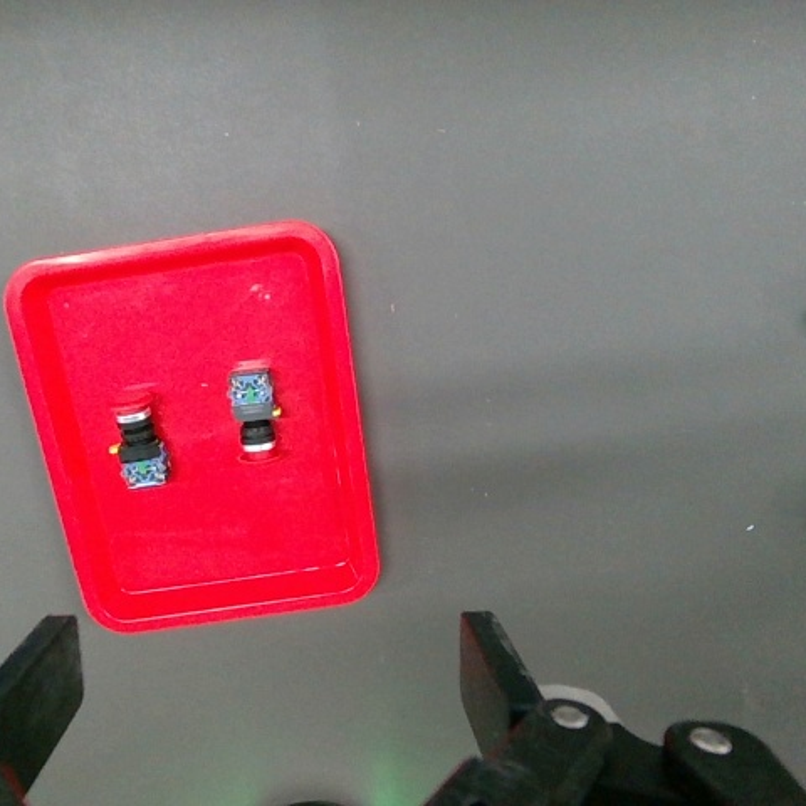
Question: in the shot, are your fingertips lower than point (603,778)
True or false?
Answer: False.

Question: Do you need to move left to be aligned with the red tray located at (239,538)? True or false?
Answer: True.

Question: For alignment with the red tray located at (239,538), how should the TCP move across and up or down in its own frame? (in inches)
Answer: Shift 2.3 inches to the left and 3.6 inches down.

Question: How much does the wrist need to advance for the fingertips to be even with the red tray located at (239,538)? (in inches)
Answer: Around 16.5 inches to go.

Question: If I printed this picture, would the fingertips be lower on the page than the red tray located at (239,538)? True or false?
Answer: True.

